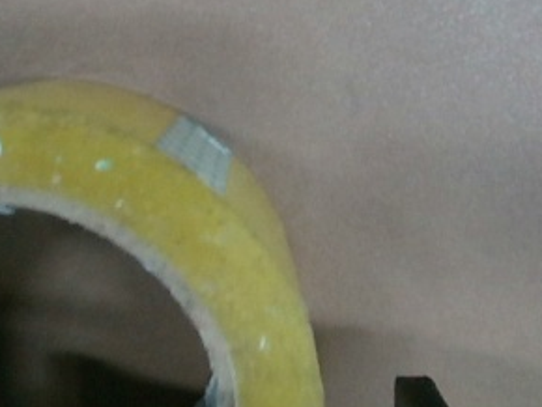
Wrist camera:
Input: What's the depth to the spot at 341,282? Round it.
Output: 16 cm
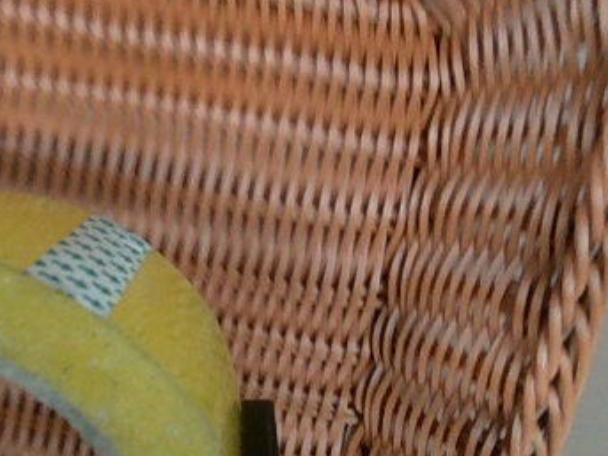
Input: What's the depth to the spot at 603,243? Round it.
Output: 16 cm
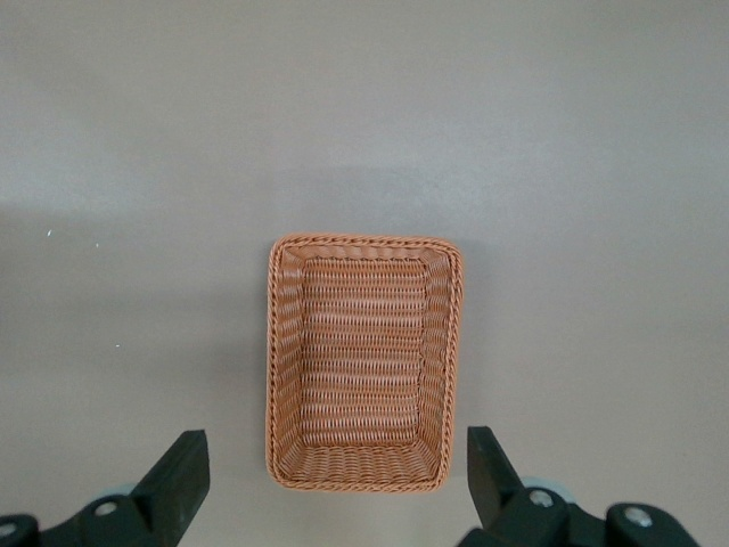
Input: What's the depth to the spot at 161,73? Round it.
Output: 58 cm
